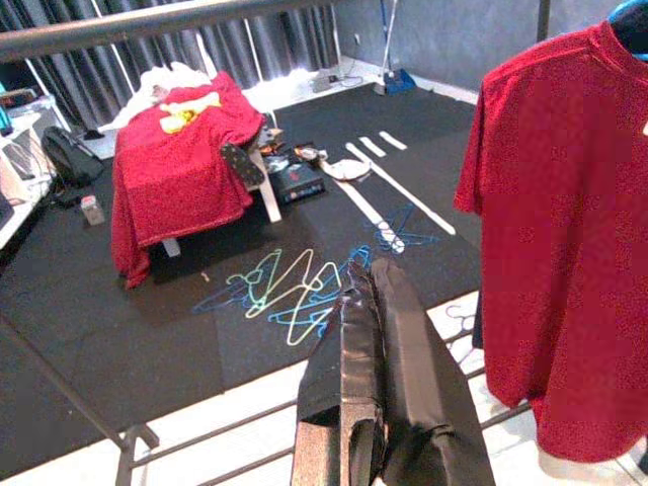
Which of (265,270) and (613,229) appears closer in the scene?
(613,229)

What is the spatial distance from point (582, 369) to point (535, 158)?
33.0 centimetres

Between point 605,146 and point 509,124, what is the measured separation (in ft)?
0.379

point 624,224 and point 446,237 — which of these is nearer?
point 624,224

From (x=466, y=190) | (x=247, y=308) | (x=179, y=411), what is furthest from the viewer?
(x=247, y=308)

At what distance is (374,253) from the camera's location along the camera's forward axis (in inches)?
57.19

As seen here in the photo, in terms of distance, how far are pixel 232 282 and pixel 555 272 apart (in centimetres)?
110.2

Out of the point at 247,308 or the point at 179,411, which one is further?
the point at 247,308

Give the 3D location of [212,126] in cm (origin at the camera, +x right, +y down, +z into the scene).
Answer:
(-40.2, -40.7, 143.6)

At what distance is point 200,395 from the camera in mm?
1107

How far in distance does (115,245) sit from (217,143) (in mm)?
532

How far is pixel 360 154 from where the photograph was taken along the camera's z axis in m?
2.156

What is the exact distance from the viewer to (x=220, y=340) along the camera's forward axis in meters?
1.253

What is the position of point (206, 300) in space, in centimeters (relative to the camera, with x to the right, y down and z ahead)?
(-41.8, 19.2, 142.0)

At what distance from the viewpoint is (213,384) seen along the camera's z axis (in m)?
1.127

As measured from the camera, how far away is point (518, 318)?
687mm

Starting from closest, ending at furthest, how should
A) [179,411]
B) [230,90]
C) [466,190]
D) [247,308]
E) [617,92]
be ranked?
[617,92] < [466,190] < [179,411] < [247,308] < [230,90]

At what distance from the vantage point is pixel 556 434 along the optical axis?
0.737m

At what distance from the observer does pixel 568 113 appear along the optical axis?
19.79 inches

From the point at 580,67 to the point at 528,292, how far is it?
0.326 meters

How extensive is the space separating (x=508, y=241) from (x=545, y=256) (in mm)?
56

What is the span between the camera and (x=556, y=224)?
564 millimetres

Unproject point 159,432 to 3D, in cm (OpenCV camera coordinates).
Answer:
(-42.4, 47.3, 104.5)
